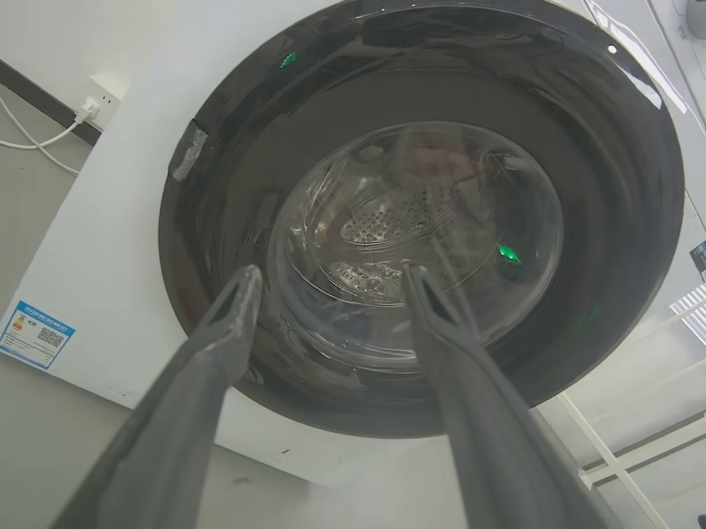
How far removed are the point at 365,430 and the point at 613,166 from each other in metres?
0.410

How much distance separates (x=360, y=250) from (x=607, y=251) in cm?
26.1

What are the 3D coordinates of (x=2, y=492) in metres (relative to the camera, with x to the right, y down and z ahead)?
(-0.413, 0.271, 0.389)

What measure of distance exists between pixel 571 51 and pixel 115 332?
0.550m

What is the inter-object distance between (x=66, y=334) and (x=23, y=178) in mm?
479

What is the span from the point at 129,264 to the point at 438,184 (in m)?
0.349

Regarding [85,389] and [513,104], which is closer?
[513,104]

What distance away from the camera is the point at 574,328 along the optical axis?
41.2cm

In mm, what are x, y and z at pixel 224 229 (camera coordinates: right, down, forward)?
(-120, -33, 332)

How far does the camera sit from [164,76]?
10.98 inches

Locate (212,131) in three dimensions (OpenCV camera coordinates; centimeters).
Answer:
(-11.3, -10.6, 28.0)

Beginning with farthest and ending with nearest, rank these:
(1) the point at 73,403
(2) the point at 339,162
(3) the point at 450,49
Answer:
(1) the point at 73,403
(2) the point at 339,162
(3) the point at 450,49

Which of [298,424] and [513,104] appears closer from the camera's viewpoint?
[513,104]

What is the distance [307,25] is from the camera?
248 mm

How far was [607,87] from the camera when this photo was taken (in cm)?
27.8

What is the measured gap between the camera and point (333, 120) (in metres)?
0.296

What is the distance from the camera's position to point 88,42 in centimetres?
74.9

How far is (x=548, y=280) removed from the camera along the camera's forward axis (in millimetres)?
401

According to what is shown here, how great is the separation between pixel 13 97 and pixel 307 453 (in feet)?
3.479

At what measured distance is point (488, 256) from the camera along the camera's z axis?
1.456 ft

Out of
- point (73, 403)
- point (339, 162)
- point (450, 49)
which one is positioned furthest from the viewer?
point (73, 403)

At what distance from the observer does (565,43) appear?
26.2 cm

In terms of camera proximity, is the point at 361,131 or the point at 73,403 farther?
the point at 73,403
